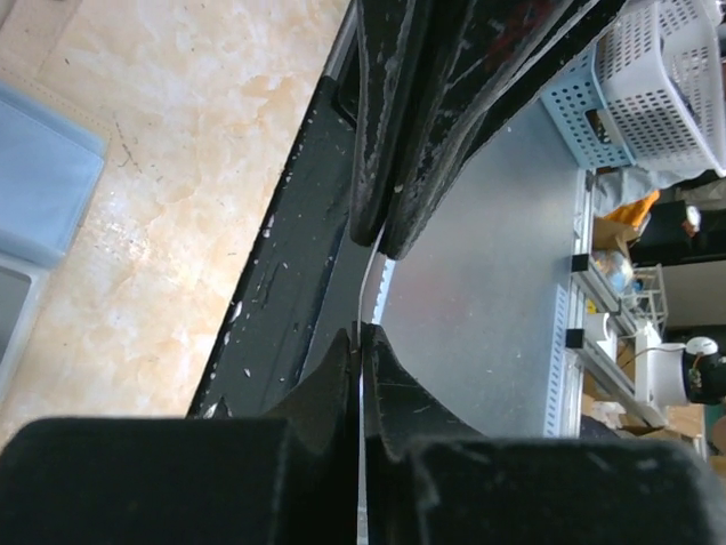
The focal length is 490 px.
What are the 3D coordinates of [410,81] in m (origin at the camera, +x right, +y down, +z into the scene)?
(0.008, -0.032, 0.084)

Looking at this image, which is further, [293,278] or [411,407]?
[293,278]

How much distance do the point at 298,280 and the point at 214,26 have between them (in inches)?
6.98

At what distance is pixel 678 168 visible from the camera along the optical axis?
75.2 cm

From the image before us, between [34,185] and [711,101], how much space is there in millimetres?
962

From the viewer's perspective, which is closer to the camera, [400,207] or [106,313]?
[400,207]

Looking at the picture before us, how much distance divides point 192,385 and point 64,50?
0.626 ft

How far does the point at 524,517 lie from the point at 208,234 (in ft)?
0.97

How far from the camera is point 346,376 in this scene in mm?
102

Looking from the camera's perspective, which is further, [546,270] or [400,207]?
[546,270]

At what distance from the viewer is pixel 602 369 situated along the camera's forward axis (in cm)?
74.9

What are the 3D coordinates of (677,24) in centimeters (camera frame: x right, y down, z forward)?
(59.3, -46.8, 92.4)

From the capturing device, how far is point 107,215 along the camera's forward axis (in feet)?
0.85

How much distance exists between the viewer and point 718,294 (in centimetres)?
383.9

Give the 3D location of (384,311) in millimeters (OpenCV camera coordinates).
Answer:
(17, 33, 415)

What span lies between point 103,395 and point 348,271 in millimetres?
195

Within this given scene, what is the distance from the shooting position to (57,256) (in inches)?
9.16

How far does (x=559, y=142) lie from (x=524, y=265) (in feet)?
0.89

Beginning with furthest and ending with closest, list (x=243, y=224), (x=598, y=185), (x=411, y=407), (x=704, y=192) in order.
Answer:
(x=704, y=192)
(x=598, y=185)
(x=243, y=224)
(x=411, y=407)

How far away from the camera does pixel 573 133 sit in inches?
30.36

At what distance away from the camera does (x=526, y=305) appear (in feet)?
2.06

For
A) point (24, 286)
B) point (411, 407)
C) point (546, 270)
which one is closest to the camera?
point (411, 407)

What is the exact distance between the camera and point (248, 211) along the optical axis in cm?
32.7
